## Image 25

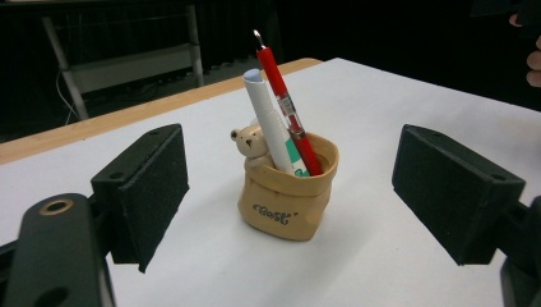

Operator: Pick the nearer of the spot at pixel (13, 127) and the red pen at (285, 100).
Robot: the red pen at (285, 100)
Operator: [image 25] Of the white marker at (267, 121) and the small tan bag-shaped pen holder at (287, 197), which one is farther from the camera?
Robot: the small tan bag-shaped pen holder
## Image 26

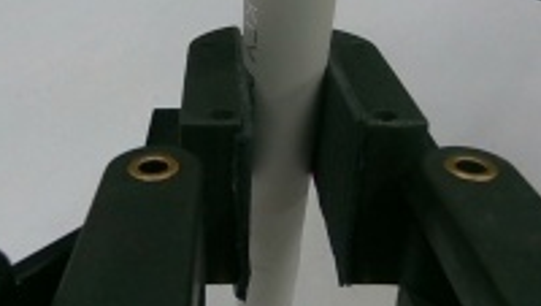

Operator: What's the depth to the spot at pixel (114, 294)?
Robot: 5.5 centimetres
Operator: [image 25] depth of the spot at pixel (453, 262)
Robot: 23.5 centimetres
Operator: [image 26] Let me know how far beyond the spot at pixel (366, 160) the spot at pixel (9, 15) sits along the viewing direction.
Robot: 23.4 centimetres
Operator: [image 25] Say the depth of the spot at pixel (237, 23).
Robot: 245.6 centimetres
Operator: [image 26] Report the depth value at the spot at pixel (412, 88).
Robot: 32.6 centimetres
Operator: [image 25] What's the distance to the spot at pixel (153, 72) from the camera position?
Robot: 172.6 centimetres
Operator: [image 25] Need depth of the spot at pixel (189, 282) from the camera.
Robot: 21.6 centimetres
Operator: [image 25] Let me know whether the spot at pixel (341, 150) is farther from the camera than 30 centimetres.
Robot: yes
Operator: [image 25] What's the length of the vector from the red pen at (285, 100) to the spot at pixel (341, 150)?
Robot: 16.6 centimetres
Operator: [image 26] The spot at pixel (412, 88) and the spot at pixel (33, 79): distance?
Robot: 20.0 centimetres
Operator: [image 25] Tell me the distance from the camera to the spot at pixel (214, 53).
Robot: 245.2 centimetres
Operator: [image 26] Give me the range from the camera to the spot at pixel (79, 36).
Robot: 31.0 centimetres
